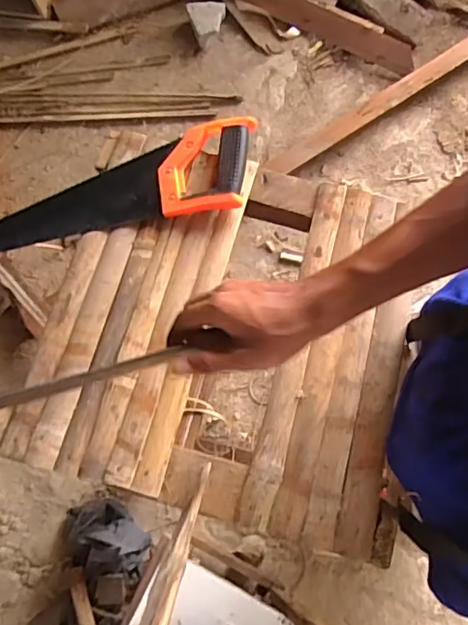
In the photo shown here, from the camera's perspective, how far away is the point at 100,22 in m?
1.65

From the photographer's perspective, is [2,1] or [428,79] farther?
[2,1]

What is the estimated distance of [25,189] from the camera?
1.58 meters

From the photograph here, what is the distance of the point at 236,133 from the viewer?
693 millimetres

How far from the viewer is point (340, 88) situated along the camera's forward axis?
158.9cm

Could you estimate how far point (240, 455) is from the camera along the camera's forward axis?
4.385 ft

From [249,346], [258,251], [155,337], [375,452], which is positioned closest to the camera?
[249,346]

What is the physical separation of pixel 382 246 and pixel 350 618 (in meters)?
1.08

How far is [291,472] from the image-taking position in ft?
2.02

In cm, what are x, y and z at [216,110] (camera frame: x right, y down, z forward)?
(-4.8, -58.6, 157.4)

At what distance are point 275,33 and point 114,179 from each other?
3.775 feet

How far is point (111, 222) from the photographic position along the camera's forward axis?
0.69 metres

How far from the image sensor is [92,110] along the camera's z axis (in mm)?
1616

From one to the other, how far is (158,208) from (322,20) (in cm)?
121.4

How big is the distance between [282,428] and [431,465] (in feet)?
0.60

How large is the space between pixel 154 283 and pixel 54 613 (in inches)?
37.89

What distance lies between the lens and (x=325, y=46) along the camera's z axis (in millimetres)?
1590

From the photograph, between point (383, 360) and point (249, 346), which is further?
point (383, 360)

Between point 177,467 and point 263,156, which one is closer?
point 177,467

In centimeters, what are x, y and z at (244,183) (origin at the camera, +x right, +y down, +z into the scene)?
(1.4, -16.3, 68.9)

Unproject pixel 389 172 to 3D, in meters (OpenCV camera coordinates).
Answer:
(0.444, -0.401, 1.518)

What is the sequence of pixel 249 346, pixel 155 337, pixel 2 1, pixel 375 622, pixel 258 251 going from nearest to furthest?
pixel 249 346 < pixel 155 337 < pixel 375 622 < pixel 258 251 < pixel 2 1

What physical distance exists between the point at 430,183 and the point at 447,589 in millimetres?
1212
